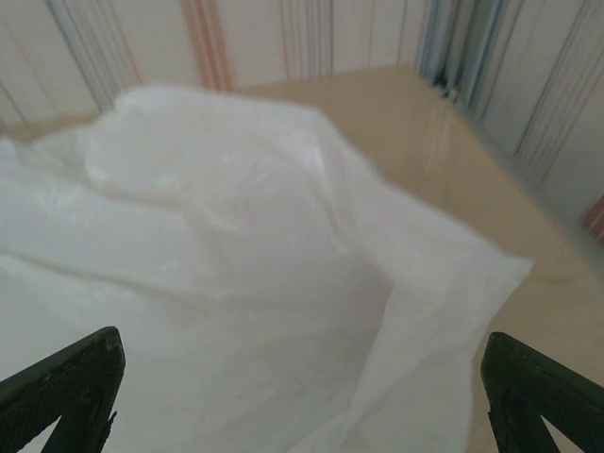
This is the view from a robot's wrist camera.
How distant is point (351, 384) from point (186, 181)? Use cm.
17.7 centimetres.
How distant is point (245, 300) from point (589, 208)? Use cm.
30.2 centimetres.
Report the depth difference of point (223, 28) with respect to point (186, 181). Use cm.
12.7 centimetres.
how far is point (275, 402) from point (223, 28) in real life
Use cm.
37.2 centimetres.
At what distance from the camera does point (150, 126) appear? Use cm.
26.4 centimetres.
I need to know: is point (589, 208) nearer the camera than point (351, 384) is?
No.
How far is point (245, 300) from me, looking through this camera? Use cm.
25.4 centimetres.
